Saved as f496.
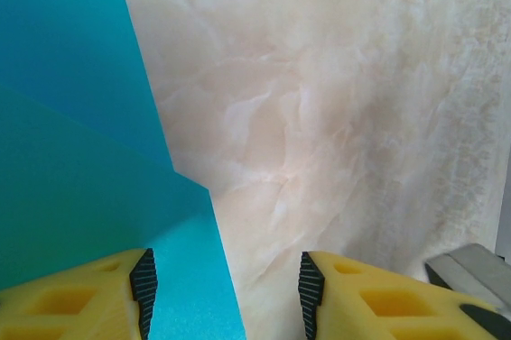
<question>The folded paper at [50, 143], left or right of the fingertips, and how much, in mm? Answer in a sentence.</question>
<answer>Centering the tool tip on the folded paper at [50, 143] calls for a sideways translation of 37 millimetres left.</answer>
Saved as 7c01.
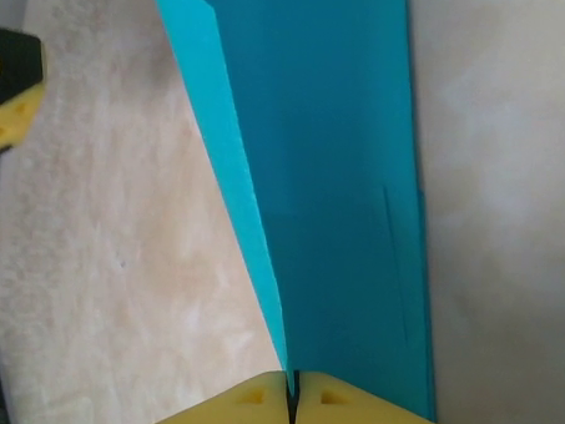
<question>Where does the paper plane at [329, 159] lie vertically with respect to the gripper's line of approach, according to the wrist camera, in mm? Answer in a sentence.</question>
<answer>According to the wrist camera, the paper plane at [329, 159] sits relative to the claw's center line at 39 millimetres up.</answer>
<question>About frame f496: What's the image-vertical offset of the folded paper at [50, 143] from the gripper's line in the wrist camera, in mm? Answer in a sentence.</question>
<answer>The up/down offset of the folded paper at [50, 143] from the tool axis, in the tool frame, is 39 millimetres up.</answer>
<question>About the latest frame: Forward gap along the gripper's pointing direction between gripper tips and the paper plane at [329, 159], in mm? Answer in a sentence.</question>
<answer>The forward distance from the fingertips along the tool axis to the paper plane at [329, 159] is 24 millimetres.</answer>
